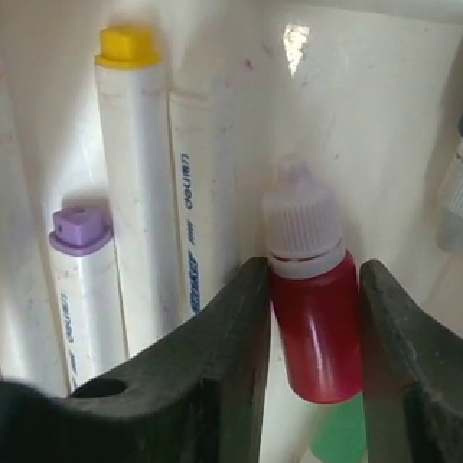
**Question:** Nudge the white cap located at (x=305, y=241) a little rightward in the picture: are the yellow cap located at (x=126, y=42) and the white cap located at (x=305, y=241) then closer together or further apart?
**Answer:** further apart

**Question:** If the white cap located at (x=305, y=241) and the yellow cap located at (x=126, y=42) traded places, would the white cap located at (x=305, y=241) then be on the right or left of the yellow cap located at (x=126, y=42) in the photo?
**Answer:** left

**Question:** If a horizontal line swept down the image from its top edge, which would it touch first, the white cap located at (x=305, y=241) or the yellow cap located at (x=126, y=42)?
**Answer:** the yellow cap

